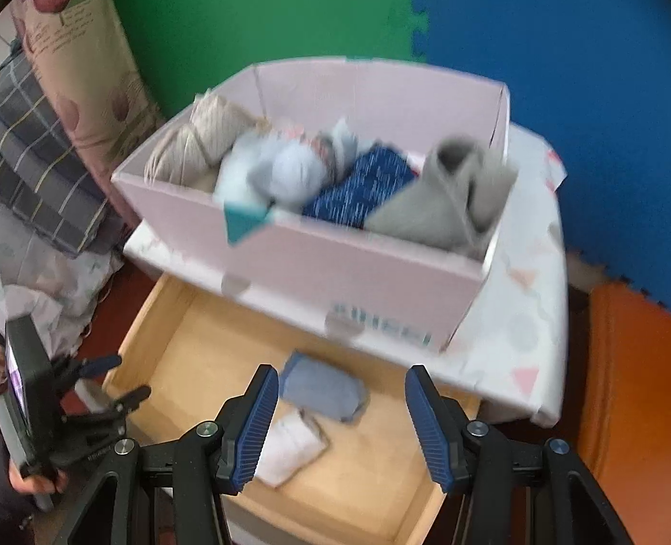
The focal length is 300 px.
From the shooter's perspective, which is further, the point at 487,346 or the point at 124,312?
the point at 124,312

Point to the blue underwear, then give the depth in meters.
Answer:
(325, 393), 0.291 meters

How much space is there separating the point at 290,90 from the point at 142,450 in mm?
382

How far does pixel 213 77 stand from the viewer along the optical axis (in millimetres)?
512

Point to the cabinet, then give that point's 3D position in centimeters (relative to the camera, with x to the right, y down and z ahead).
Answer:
(519, 335), at (14.4, 4.7, 19.6)

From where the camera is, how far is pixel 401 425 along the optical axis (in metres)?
0.296

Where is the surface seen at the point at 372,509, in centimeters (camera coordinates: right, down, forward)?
(4.1, 26.0, 24.9)

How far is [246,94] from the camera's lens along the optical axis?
31.7cm

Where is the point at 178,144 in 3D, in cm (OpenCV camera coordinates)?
(-12.3, -10.3, 19.3)

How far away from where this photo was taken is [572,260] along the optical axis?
515mm

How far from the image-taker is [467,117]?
0.830 ft

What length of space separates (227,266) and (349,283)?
0.430ft

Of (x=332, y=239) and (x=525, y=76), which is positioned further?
(x=525, y=76)

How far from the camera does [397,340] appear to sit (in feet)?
0.677

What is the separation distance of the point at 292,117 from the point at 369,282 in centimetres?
30.3

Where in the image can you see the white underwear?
(289, 447)

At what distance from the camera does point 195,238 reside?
0.219 meters

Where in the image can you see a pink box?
[342, 261]

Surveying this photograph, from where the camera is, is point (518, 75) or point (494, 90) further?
point (518, 75)

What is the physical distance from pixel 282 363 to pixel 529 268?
0.977 ft

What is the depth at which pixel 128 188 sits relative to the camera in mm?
195
